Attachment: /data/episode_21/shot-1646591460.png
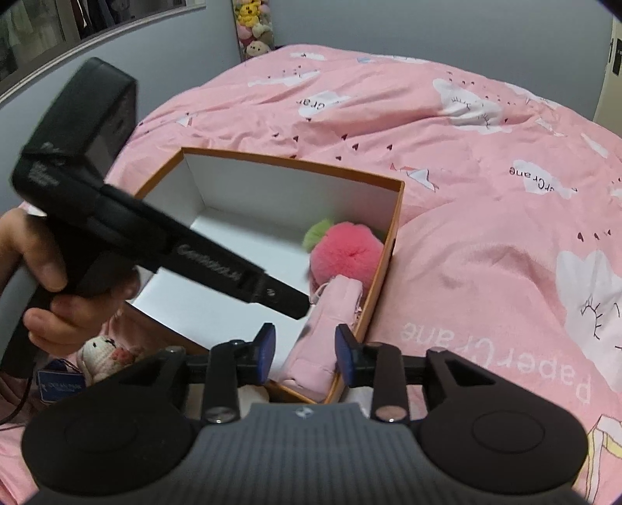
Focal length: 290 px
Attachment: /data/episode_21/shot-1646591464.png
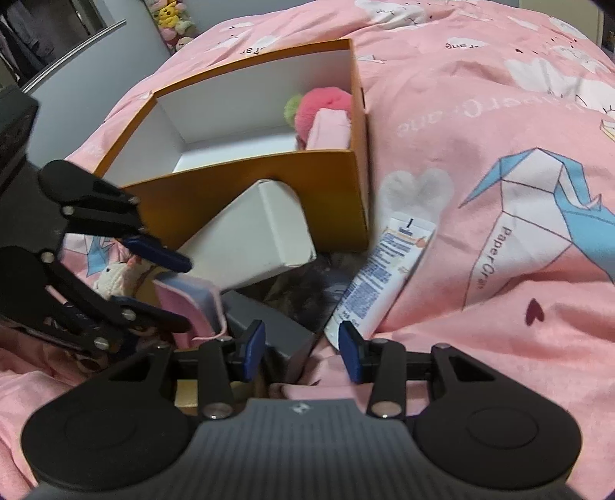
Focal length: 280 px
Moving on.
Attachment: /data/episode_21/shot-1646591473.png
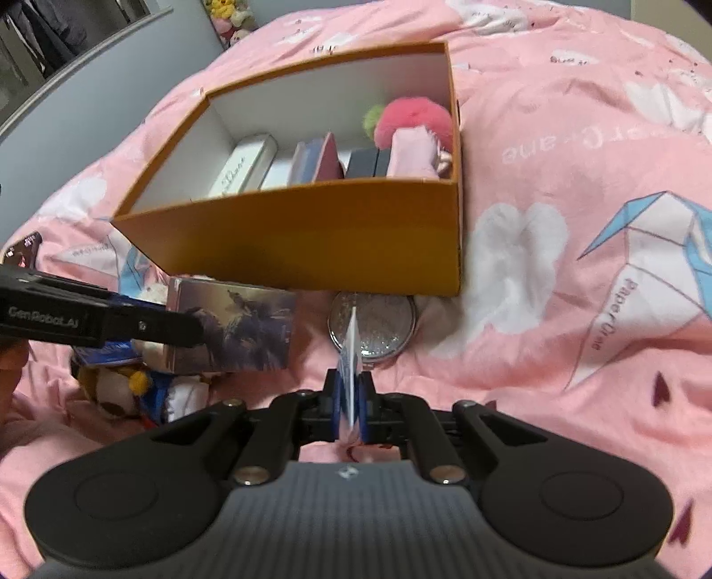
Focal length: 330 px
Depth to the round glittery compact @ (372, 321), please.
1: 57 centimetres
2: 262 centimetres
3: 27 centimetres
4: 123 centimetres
3
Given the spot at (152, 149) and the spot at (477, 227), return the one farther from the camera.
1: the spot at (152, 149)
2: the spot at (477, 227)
1
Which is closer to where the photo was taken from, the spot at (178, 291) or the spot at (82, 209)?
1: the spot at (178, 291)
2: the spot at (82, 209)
1
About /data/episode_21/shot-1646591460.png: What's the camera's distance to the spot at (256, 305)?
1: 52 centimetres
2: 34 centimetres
2
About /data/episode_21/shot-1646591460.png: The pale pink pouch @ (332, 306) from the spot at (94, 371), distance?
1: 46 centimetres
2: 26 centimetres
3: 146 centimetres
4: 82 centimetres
2
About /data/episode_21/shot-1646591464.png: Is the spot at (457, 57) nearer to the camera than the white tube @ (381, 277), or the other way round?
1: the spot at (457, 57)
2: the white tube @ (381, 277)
2
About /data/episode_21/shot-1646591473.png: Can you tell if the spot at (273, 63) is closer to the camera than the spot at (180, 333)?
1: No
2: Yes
1
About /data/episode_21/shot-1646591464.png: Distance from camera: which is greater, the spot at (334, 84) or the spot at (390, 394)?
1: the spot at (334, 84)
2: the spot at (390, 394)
1
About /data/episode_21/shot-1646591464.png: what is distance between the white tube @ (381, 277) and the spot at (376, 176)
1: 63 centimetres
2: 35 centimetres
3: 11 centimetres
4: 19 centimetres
3
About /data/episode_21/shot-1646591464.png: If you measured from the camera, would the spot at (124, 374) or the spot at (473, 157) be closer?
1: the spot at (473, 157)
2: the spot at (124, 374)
2
